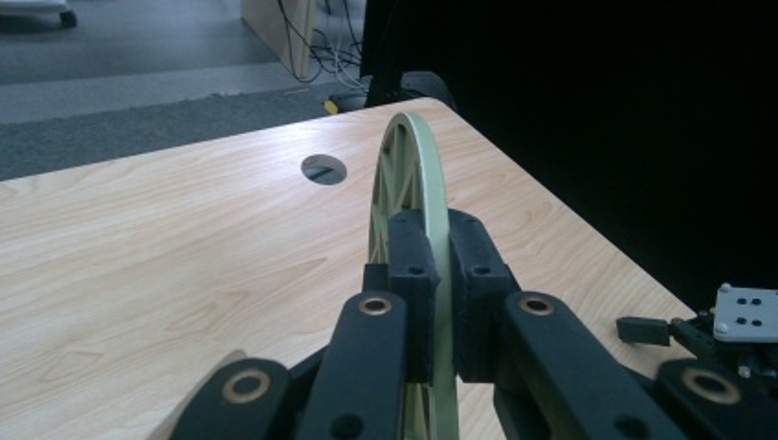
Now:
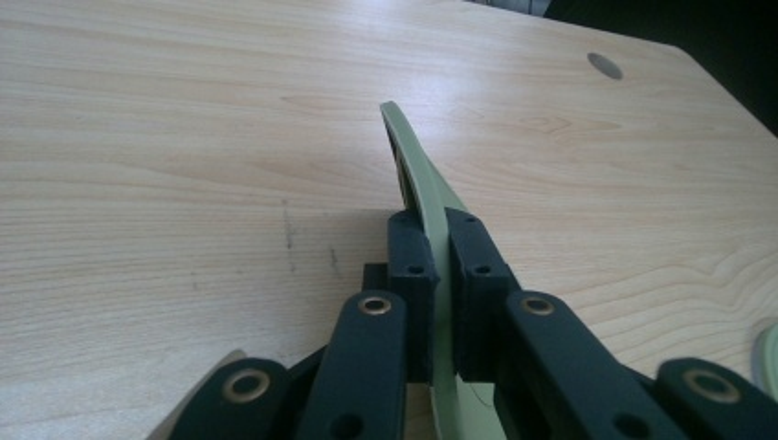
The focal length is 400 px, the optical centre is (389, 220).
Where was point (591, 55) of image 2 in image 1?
[307, 162]
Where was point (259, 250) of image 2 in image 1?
out of view
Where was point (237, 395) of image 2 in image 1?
on the gripper
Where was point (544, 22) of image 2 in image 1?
[248, 139]
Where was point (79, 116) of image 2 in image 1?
out of view
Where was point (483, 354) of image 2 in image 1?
on the gripper
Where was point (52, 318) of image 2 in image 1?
out of view
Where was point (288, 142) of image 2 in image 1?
out of view
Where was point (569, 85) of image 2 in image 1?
[263, 226]
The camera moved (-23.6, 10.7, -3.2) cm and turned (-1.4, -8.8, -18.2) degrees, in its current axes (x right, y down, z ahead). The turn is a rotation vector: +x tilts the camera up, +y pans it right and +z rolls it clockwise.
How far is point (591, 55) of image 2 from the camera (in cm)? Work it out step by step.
Same point in image 1: (307, 162)
Lens distortion: small
Corrected for the turn = (307, 162) rotated by (1.4, 8.8, 18.2) degrees = (392, 140)
Parallax in x = 392 - 591 = -199 px
Pixels from centre = 392 - 389 = 3 px
Depth = (focal length * move right - pixels from centre * move ahead) / parallax = (400 * (-23.6) - 3 * (-3.2)) / (-199) = (-9440 - (-9.6)) / (-199) = -9430.4 / (-199) = 47.4 cm
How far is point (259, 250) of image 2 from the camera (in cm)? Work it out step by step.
Same point in image 1: out of view, so can't triangulate
Depth by eye ≈ 18.9 cm
